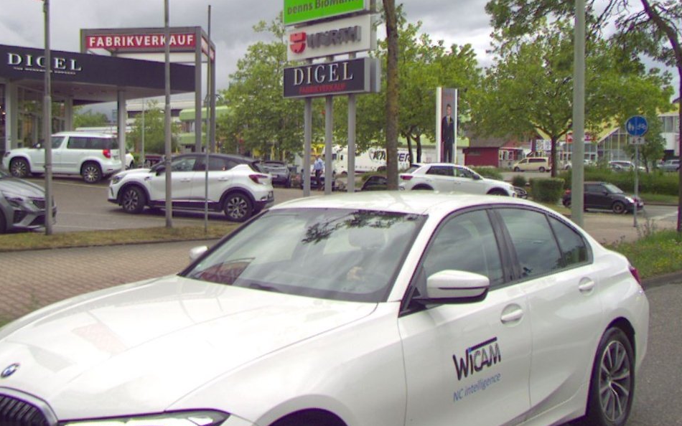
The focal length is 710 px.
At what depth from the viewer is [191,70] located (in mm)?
28599

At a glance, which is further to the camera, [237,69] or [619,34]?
[237,69]

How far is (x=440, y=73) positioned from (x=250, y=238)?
38.4 m

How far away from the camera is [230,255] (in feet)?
14.3

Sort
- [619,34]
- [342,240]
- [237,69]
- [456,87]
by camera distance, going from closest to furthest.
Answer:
[342,240] → [619,34] → [456,87] → [237,69]

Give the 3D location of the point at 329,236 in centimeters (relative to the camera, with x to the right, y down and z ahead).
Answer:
(-10, 15, 492)

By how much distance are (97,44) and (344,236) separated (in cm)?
2364

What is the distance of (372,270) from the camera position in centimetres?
490

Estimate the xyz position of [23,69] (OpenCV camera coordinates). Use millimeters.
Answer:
(-11056, -4803, 23294)

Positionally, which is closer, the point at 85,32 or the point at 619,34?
the point at 619,34

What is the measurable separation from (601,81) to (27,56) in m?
37.2

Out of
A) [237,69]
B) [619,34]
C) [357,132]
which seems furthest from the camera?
[237,69]

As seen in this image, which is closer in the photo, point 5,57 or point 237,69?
point 5,57

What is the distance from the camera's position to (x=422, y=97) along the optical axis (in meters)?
40.4

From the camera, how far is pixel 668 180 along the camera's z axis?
54.0m

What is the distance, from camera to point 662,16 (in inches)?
778

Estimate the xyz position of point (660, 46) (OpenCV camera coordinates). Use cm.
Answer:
(750, -388, 1851)

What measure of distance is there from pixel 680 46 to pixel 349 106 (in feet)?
81.6

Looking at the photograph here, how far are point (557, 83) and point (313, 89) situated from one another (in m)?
32.7

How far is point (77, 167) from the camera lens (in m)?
23.2

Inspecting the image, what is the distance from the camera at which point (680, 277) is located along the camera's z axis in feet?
41.5

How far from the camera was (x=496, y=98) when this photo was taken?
49.9 meters

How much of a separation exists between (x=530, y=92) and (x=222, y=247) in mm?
47731
